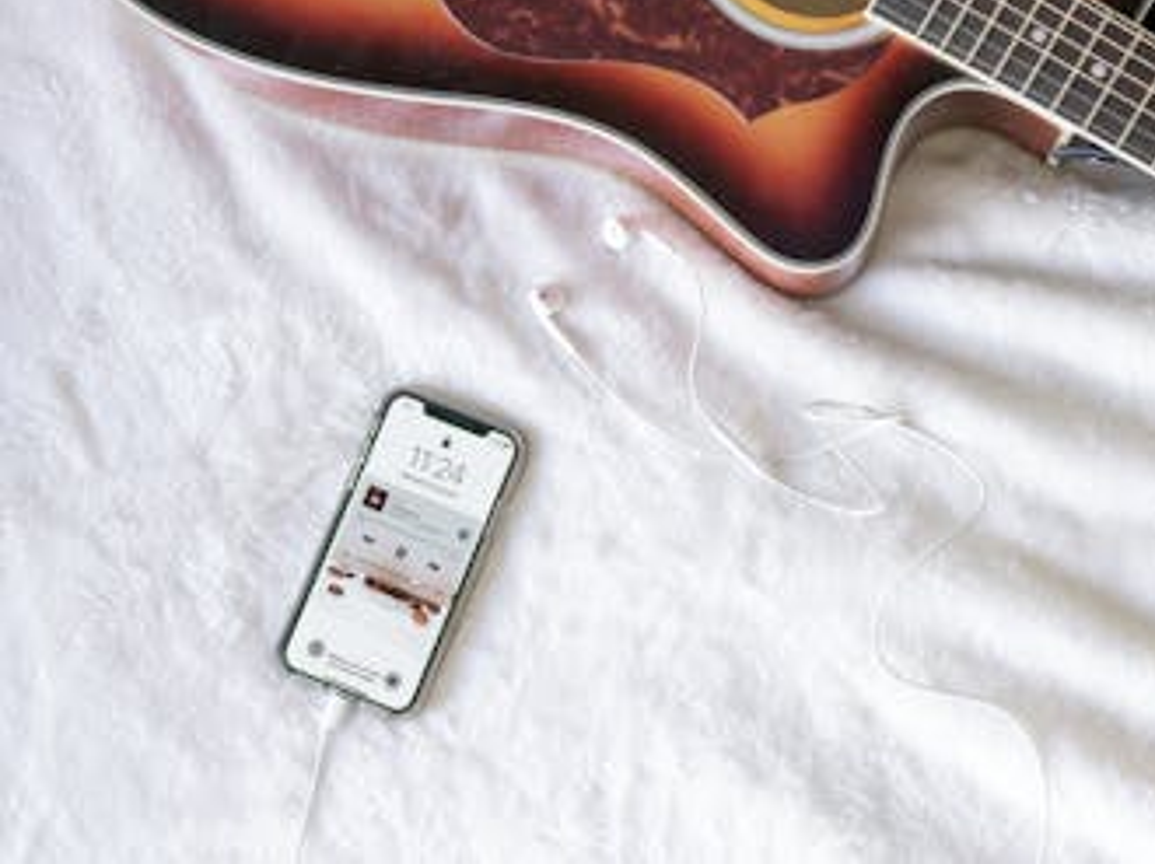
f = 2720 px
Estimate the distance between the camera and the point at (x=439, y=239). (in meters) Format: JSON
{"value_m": 1.29}
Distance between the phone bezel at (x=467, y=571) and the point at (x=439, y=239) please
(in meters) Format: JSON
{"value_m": 0.16}
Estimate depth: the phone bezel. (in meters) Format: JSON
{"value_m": 1.26}
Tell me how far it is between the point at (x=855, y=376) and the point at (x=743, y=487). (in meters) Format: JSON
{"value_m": 0.07}
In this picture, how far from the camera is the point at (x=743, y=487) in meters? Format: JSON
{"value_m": 1.27}
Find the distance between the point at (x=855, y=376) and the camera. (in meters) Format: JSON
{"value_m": 1.28}
